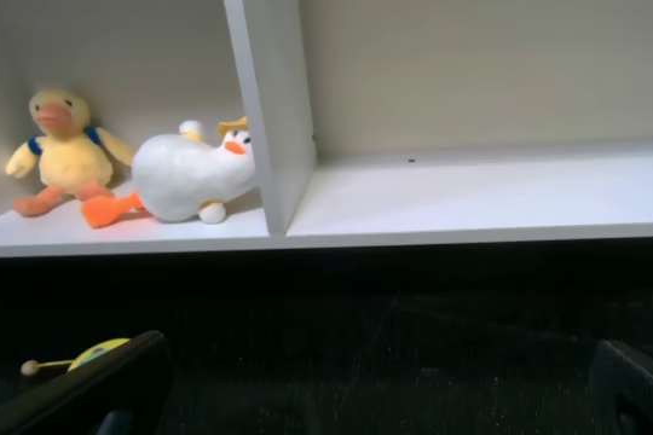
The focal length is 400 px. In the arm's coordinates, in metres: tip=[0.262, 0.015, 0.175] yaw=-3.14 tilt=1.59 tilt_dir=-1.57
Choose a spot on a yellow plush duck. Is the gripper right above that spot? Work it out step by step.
Yellow plush duck: at (75, 164)
Spot straight below the gripper: below the image
Offset right in the image ≈ -0.307 m
Offset up in the image ≈ 0.309 m
Image right, in the arm's axes = (cos(yaw), sin(yaw)) = (cos(-3.14), sin(-3.14)) = (-1.000, -0.002)
Image up, in the arm's axes = (-sin(yaw), cos(yaw)) = (0.002, -1.000)
Move = offset right · image right + offset up · image up = -0.307 · (-1.000, -0.002) + 0.309 · (0.002, -1.000) = (0.308, -0.308) m
Target = tip + move = (0.262, 0.015) + (0.308, -0.308) = (0.570, -0.293) m
Distance to move = √(0.308² + (-0.308)²) = 0.436 m
Lined up (within 0.02 m)? 0.436 ≥ 0.02, so no
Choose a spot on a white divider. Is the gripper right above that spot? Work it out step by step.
White divider: at (263, 19)
Spot straight below the gripper: below the image
Offset right in the image ≈ -0.068 m
Offset up in the image ≈ 0.244 m
Image right, in the arm's axes = (cos(yaw), sin(yaw)) = (cos(-3.14), sin(-3.14)) = (-1.000, -0.002)
Image up, in the arm's axes = (-sin(yaw), cos(yaw)) = (0.002, -1.000)
Move = offset right · image right + offset up · image up = -0.068 · (-1.000, -0.002) + 0.244 · (0.002, -1.000) = (0.068, -0.244) m
Target = tip + move = (0.262, 0.015) + (0.068, -0.244) = (0.330, -0.229) m
Distance to move = √(0.068² + (-0.244)²) = 0.253 m
Lined up (within 0.02 m)? 0.253 ≥ 0.02, so no
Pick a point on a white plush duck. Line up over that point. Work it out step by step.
White plush duck: at (194, 175)
Spot straight below the gripper: below the image
Offset right in the image ≈ -0.147 m
Offset up in the image ≈ 0.233 m
Image right, in the arm's axes = (cos(yaw), sin(yaw)) = (cos(-3.14), sin(-3.14)) = (-1.000, -0.002)
Image up, in the arm's axes = (-sin(yaw), cos(yaw)) = (0.002, -1.000)
Move = offset right · image right + offset up · image up = -0.147 · (-1.000, -0.002) + 0.233 · (0.002, -1.000) = (0.147, -0.233) m
Target = tip + move = (0.262, 0.015) + (0.147, -0.233) = (0.409, -0.218) m
Distance to move = √(0.147² + (-0.233)²) = 0.275 m
Lined up before moving (within 0.02 m)? 0.275 ≥ 0.02, so no
